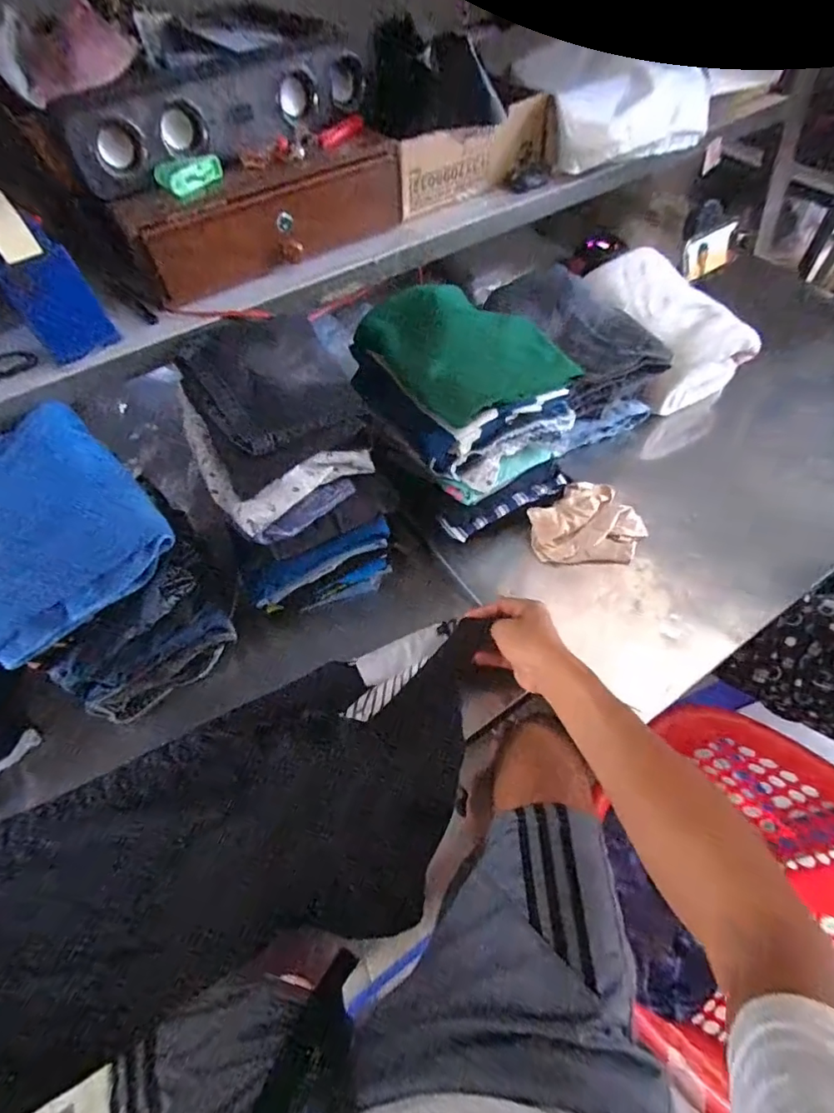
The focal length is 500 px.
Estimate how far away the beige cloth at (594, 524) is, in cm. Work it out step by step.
Edges: (529, 528), (646, 528)
Actual size ≈ 16.4 cm
Size in the image = 646 − 529 = 117 px
Depth = focal length × actual size / size in the image = 500 × 16.4 / 117 = 70.1 cm
